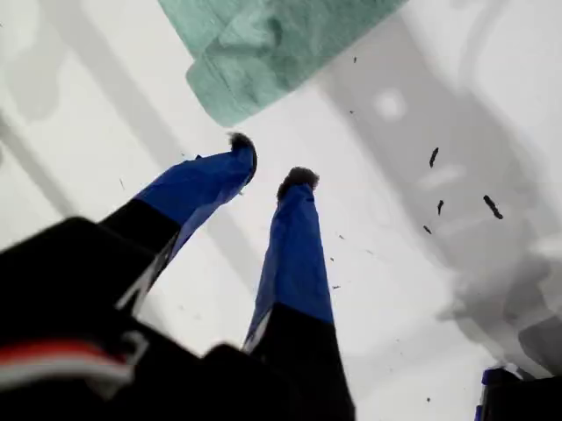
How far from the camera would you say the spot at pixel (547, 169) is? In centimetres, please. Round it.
18 centimetres.
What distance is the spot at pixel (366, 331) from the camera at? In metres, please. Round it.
0.28 metres.
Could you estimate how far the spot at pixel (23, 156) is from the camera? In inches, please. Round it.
13 inches.
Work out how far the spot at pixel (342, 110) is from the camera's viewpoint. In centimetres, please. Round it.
20 centimetres.
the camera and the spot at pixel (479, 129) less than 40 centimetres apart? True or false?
True.
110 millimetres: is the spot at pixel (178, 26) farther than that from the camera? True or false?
True.
